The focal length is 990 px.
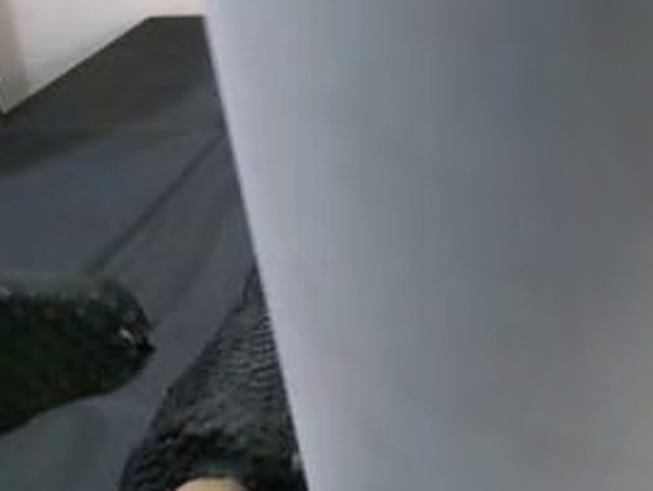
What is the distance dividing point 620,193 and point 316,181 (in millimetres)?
16

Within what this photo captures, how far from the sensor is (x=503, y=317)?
0.051 metres

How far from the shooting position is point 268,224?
0.193 feet

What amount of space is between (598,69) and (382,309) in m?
0.019

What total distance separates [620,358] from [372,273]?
0.046 ft

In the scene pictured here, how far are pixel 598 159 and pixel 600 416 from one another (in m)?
0.015

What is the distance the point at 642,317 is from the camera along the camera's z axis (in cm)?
4.9

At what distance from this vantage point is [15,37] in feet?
2.776

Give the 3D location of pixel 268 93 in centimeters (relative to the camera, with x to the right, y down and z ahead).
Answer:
(-0.3, -0.8, 5.3)

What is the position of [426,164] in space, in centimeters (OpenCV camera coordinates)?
(0.5, -0.4, 4.8)

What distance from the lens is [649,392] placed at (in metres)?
0.051

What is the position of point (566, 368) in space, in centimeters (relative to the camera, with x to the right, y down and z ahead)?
(1.3, 0.7, 5.1)

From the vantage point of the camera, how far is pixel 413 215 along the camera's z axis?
0.165ft

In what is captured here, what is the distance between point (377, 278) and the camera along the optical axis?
5.4 centimetres

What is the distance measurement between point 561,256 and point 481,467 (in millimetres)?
15

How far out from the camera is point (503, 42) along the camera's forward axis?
1.71 inches

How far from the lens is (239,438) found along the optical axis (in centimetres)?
6.5
